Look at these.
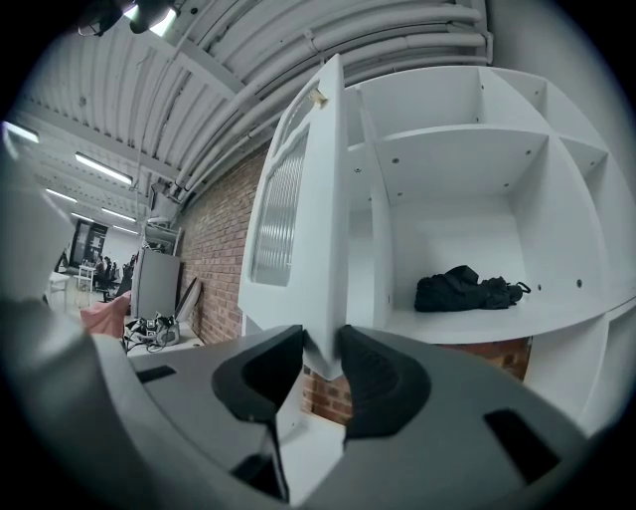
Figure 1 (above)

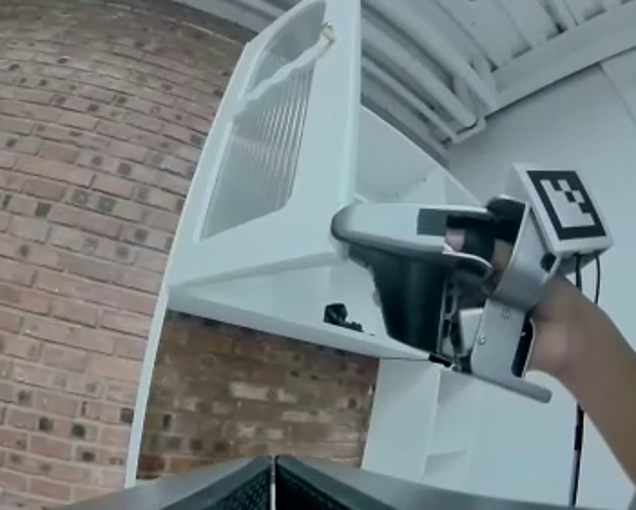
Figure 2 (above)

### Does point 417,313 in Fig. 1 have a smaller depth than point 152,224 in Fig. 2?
yes

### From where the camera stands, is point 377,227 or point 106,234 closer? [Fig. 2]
point 377,227

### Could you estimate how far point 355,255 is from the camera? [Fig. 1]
approx. 449 mm

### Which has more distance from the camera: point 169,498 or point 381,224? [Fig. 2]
point 381,224

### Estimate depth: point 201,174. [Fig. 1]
approx. 1487 mm

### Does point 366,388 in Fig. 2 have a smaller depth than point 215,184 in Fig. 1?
yes

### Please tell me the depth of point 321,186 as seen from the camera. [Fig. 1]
approx. 122 mm

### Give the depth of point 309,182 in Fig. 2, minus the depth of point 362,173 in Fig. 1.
-79 mm

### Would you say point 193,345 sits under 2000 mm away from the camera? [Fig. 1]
yes

